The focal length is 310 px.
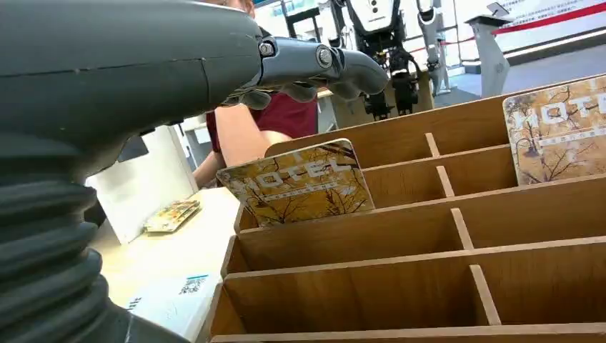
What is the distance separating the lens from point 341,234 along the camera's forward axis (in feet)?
0.409

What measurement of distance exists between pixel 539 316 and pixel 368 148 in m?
0.097

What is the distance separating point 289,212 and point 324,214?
1.4cm

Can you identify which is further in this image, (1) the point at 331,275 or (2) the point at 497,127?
(2) the point at 497,127

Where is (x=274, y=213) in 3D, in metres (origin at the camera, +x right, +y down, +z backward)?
(-0.014, 0.017, -0.127)

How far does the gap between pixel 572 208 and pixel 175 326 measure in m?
0.237

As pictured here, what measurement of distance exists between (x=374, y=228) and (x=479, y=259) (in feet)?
0.125

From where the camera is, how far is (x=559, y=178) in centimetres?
12.1

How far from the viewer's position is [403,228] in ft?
0.391

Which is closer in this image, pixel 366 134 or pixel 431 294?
pixel 431 294

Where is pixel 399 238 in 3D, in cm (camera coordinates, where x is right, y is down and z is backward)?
(3.6, 2.6, -12.1)

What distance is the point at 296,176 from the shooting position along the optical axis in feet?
0.361

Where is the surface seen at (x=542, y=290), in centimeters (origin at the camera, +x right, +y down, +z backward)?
(7.5, 3.7, -9.6)

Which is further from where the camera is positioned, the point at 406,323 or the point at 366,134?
the point at 366,134

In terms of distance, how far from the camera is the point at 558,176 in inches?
4.75

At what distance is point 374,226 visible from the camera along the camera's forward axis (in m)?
0.121

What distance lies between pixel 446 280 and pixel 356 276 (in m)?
0.029

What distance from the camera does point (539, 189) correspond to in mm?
107

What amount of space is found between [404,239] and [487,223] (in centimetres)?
3.0

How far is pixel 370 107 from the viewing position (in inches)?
73.84

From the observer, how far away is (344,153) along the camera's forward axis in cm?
10.0
